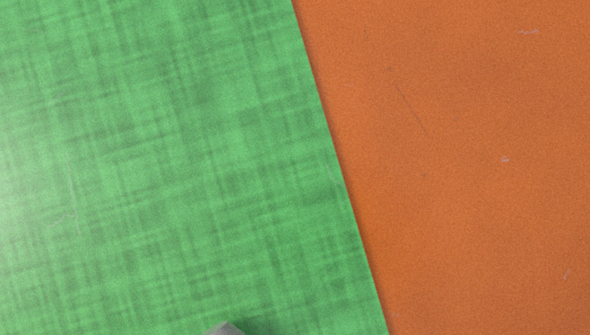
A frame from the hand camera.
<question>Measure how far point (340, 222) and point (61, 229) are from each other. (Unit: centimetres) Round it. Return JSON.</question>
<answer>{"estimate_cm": 11}</answer>
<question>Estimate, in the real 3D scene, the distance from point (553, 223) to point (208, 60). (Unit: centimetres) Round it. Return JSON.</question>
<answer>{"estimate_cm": 15}</answer>
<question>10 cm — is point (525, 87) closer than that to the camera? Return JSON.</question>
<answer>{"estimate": false}</answer>
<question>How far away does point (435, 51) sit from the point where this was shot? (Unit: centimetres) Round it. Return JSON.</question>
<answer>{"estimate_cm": 20}</answer>
